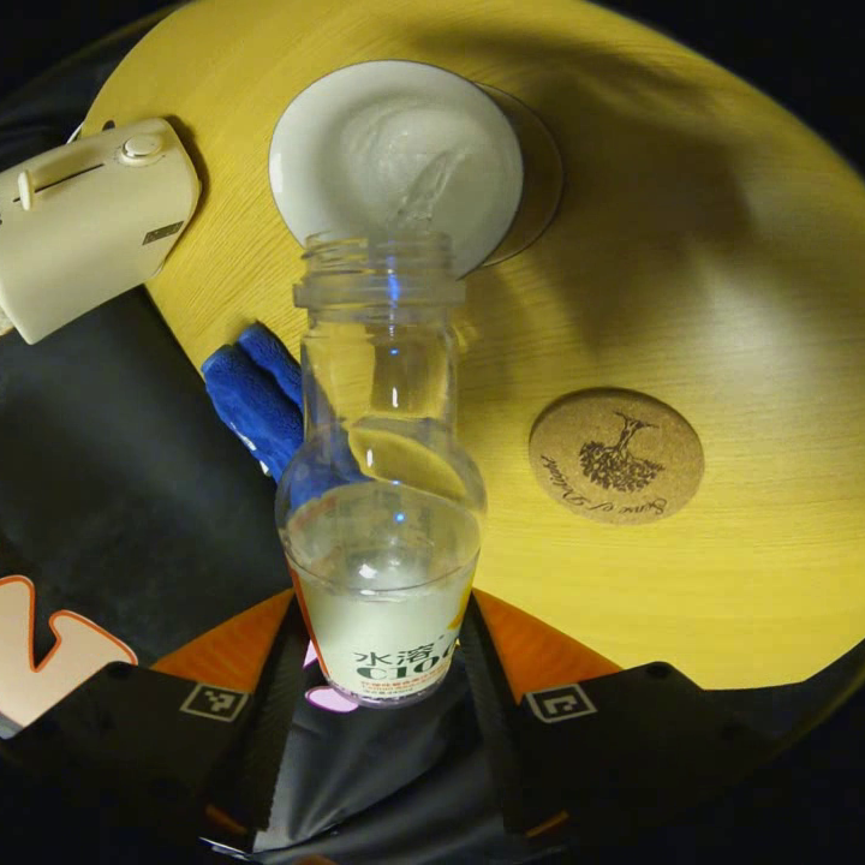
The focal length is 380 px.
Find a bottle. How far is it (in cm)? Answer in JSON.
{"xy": [380, 490], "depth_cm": 8.8}
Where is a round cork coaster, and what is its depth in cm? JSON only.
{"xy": [614, 448], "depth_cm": 15.8}
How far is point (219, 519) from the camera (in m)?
0.417
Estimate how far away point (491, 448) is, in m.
0.213
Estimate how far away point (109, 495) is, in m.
0.329
